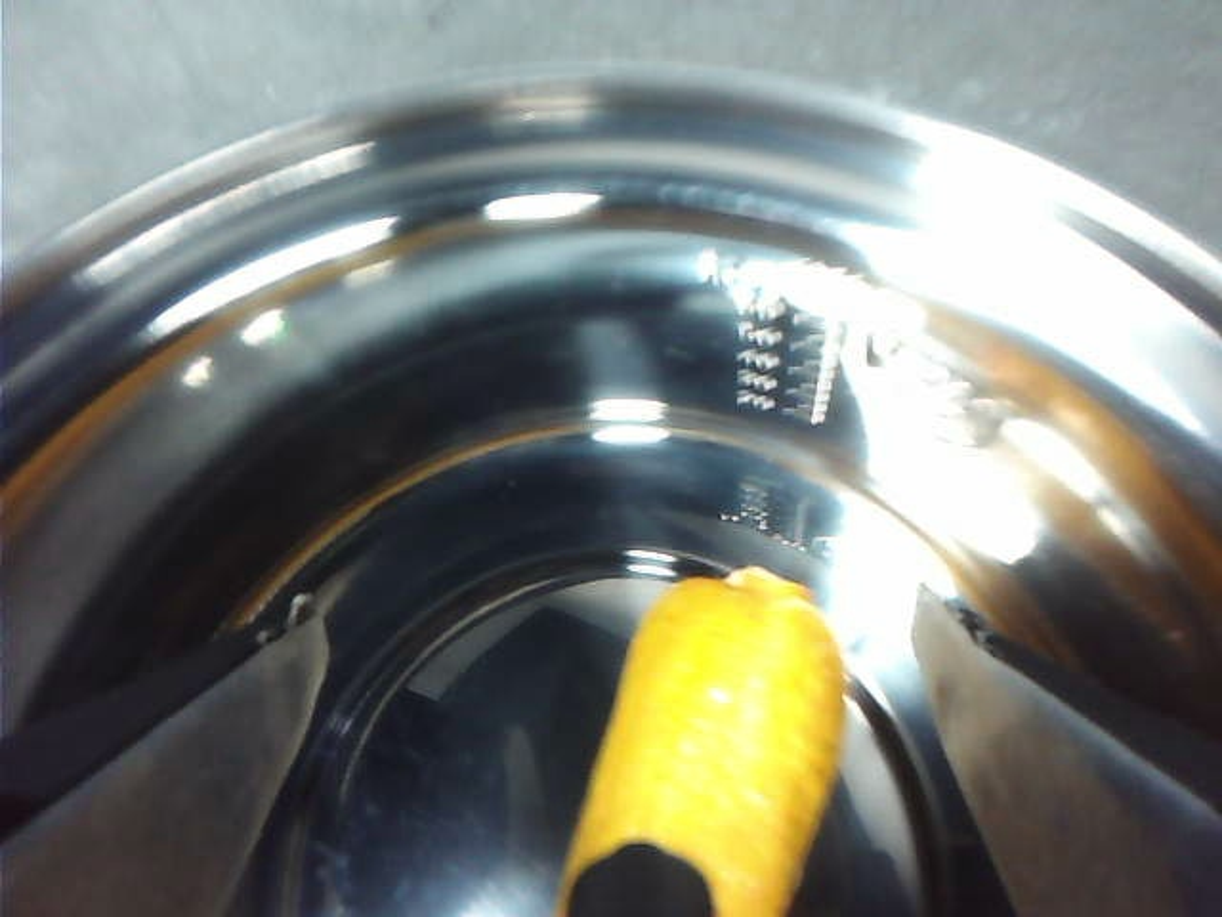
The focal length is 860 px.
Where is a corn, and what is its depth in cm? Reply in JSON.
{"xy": [711, 734], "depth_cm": 13.8}
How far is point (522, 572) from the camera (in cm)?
20.9
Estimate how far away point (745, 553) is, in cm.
20.0
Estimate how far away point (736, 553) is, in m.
0.200
